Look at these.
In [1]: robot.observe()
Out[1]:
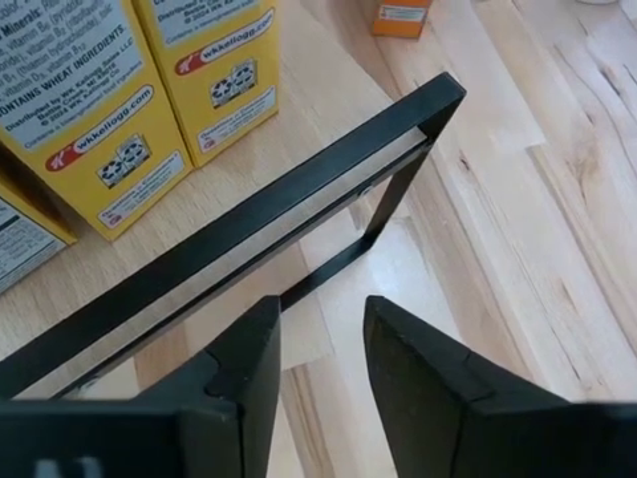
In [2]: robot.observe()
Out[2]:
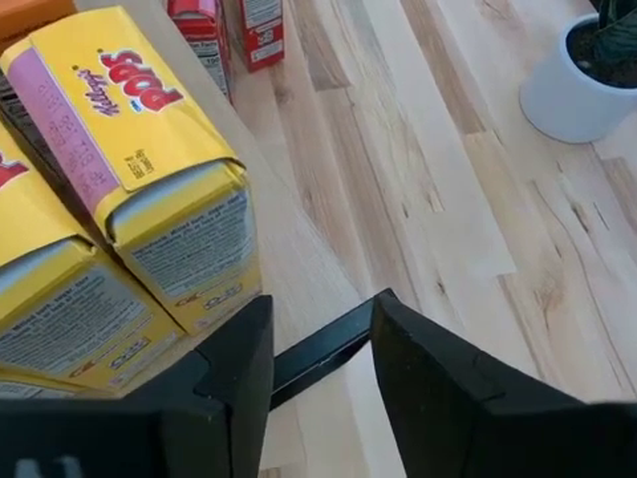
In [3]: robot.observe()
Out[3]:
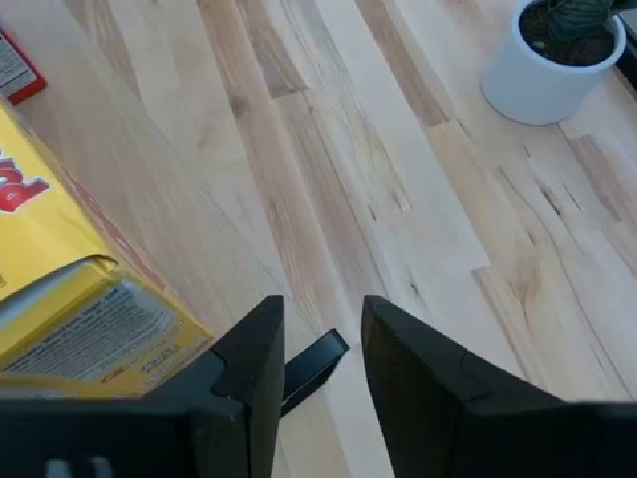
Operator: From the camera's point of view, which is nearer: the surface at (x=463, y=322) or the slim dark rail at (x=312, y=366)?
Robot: slim dark rail at (x=312, y=366)
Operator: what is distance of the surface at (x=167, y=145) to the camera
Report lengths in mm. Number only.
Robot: 246
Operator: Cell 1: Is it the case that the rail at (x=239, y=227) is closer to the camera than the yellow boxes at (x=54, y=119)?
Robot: no
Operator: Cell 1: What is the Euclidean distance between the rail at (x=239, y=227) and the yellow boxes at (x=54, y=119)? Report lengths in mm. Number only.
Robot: 56
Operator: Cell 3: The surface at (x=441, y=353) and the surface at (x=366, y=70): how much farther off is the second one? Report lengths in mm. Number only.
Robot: 400
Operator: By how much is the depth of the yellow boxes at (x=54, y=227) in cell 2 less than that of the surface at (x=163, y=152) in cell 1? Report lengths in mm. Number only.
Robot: 48
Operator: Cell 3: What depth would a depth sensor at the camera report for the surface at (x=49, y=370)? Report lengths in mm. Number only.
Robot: 111
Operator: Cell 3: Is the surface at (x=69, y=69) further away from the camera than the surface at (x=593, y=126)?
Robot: no
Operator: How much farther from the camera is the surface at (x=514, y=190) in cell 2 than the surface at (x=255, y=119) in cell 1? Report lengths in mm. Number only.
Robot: 273
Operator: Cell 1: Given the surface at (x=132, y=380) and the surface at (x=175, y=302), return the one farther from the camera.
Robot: surface at (x=132, y=380)
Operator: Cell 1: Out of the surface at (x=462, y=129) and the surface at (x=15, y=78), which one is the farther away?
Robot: surface at (x=462, y=129)
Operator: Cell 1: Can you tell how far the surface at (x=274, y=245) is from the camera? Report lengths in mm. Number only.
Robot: 164
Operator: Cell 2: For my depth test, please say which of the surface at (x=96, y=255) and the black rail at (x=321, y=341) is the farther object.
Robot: black rail at (x=321, y=341)
